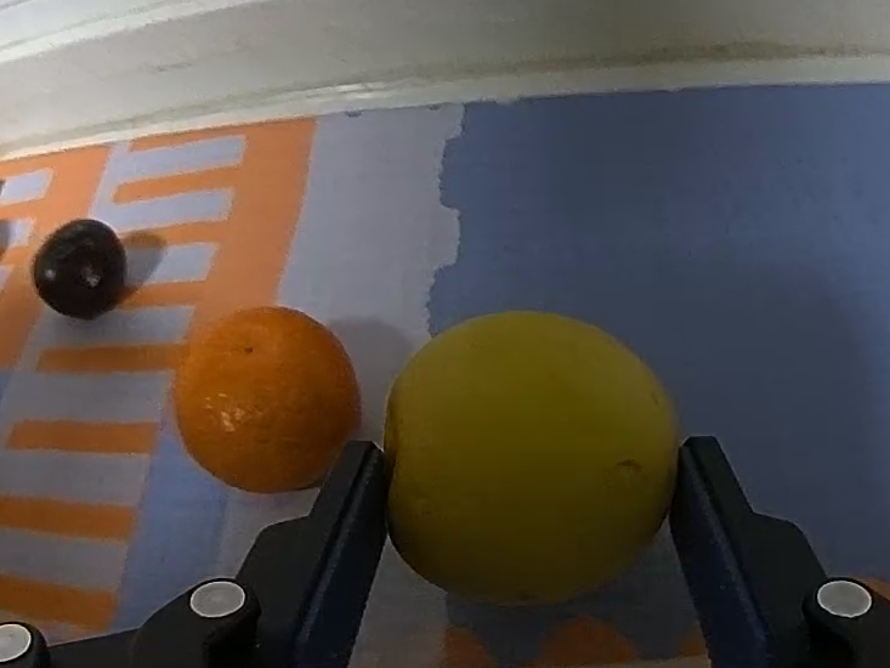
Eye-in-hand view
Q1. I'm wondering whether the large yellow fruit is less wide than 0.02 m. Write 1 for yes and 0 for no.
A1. 0

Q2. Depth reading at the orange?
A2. 0.136 m

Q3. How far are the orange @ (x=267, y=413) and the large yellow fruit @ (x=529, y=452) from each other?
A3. 0.064 m

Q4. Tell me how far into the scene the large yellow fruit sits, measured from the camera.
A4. 0.098 m

